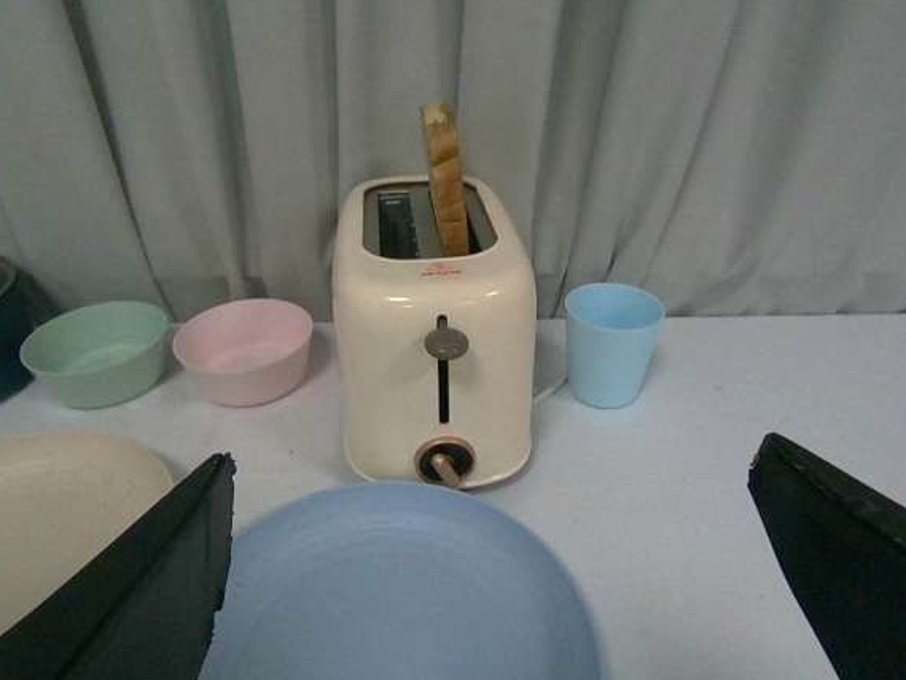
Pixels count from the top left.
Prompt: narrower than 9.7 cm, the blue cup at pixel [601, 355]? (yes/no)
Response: Yes.

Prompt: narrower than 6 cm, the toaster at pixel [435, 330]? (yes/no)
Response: No.

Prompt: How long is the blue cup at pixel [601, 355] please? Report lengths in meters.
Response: Around 0.101 m.

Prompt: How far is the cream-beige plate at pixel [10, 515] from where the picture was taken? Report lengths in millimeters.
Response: Around 423 mm.

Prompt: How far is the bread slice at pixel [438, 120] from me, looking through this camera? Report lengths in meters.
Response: Around 0.407 m.

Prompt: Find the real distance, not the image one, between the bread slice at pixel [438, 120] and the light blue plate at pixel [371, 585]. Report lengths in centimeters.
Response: Around 28.8 cm.

